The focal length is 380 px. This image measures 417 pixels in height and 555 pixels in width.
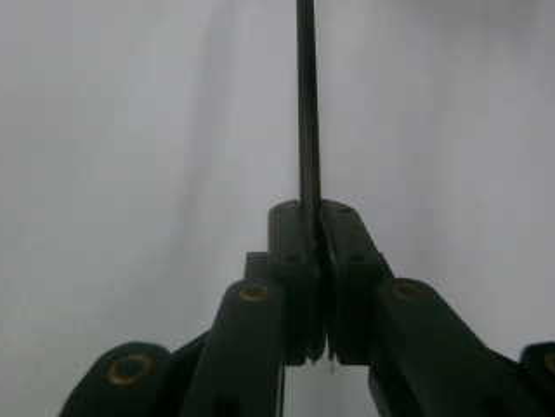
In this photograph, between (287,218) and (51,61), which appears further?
(51,61)

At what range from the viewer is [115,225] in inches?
5.76

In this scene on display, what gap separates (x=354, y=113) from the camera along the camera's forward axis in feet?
0.58

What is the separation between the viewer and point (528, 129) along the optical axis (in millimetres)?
186

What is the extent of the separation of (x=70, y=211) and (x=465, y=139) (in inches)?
7.01

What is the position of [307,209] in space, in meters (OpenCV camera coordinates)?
(0.009, 0.000, 0.116)

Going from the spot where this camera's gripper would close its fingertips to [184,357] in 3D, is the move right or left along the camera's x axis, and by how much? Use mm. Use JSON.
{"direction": "left", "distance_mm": 25}

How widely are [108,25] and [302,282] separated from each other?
0.16m

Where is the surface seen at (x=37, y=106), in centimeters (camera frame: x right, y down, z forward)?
(-10.1, -4.3, 15.5)

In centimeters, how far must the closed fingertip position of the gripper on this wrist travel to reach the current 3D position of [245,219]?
4.8

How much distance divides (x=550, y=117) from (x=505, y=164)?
0.132ft

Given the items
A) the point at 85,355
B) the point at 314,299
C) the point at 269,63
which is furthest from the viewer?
the point at 269,63

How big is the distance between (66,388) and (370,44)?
197 mm

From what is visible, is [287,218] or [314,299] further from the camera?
[287,218]

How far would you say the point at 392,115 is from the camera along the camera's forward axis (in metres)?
0.18

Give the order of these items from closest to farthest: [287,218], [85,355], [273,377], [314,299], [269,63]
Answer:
[273,377], [314,299], [287,218], [85,355], [269,63]

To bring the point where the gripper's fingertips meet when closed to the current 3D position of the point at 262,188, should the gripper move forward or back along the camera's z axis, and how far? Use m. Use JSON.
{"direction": "forward", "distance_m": 0.047}

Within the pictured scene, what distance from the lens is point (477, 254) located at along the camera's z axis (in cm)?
16.4

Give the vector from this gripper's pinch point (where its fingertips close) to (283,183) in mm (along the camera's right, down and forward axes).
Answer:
(-7, -17, 49)

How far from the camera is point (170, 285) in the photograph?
14.3 cm

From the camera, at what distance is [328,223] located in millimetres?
99

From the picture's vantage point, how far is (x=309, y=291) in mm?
79

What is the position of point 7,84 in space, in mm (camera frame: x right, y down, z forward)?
(-114, -52, 156)

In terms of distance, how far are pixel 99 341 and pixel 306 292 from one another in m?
0.09

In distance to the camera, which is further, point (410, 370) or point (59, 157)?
point (59, 157)

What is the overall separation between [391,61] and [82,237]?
0.16 metres

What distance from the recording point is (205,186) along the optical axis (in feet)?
0.51
